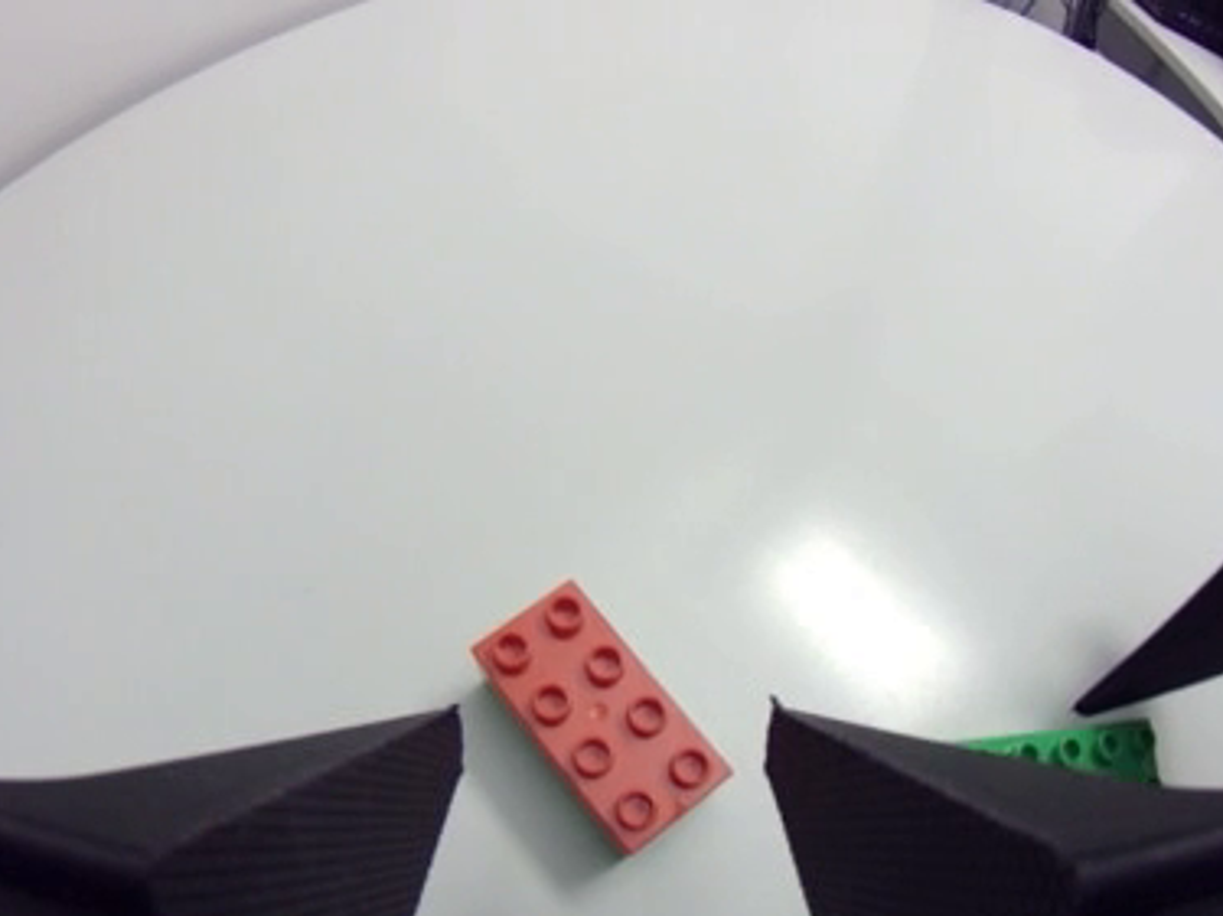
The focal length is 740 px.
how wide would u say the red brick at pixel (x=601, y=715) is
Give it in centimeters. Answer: 3.2 cm
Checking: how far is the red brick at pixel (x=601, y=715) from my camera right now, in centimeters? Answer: 17.2 cm
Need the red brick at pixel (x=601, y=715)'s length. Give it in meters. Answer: 0.063 m
